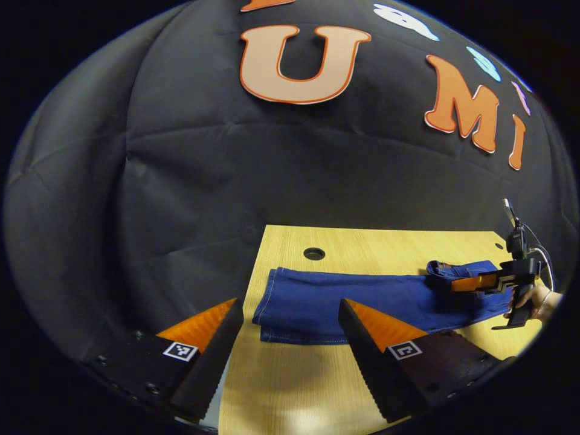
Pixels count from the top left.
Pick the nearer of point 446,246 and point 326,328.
point 326,328

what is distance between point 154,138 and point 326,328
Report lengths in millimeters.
569 mm

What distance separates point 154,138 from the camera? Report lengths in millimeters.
344 mm

